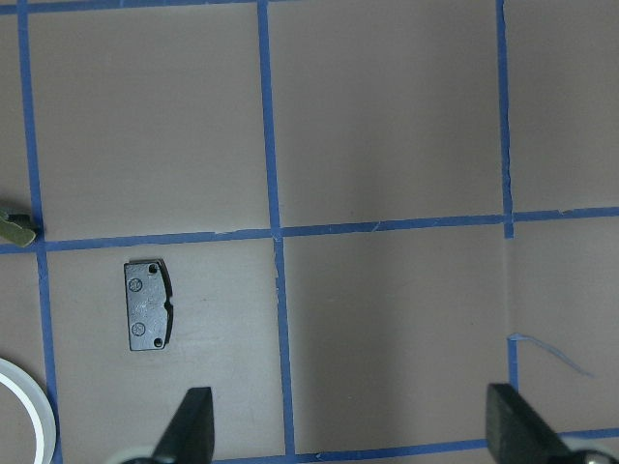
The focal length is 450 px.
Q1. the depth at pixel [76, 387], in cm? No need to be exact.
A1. Roughly 46 cm.

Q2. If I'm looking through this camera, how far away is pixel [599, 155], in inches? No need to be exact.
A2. Roughly 19 in.

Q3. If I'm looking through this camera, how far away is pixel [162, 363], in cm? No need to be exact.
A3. Roughly 46 cm.

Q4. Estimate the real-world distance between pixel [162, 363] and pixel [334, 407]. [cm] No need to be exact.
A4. Roughly 18 cm.

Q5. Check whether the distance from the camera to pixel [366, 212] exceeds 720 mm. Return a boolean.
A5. False

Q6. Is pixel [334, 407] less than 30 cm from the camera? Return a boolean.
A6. False

